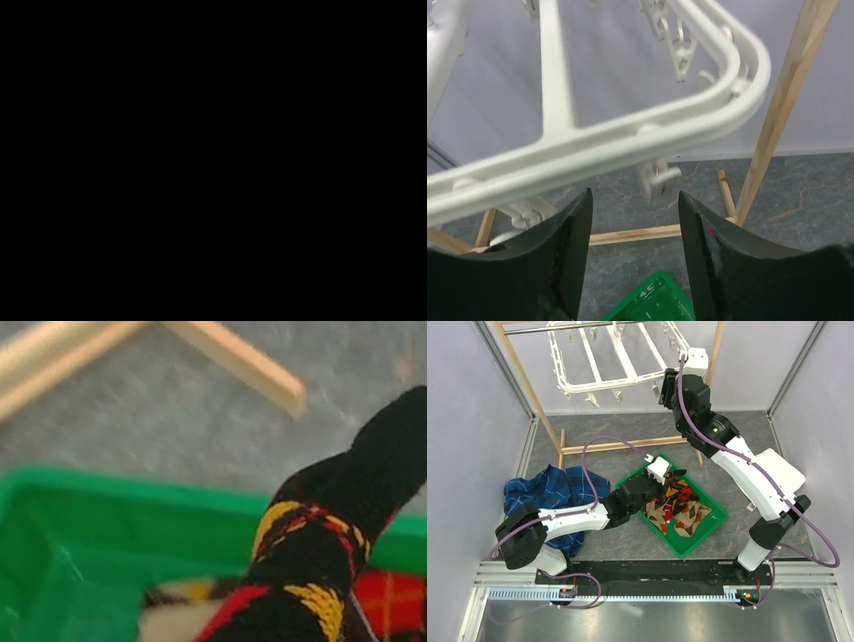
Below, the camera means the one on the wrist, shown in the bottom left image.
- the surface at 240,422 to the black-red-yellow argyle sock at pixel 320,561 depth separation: 31.9 centimetres.
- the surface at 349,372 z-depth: 44.0 centimetres.
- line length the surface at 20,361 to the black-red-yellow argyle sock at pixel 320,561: 34.7 centimetres.
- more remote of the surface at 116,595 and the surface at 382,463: The surface at 116,595.
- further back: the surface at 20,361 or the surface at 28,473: The surface at 20,361.
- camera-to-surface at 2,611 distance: 33.1 centimetres.
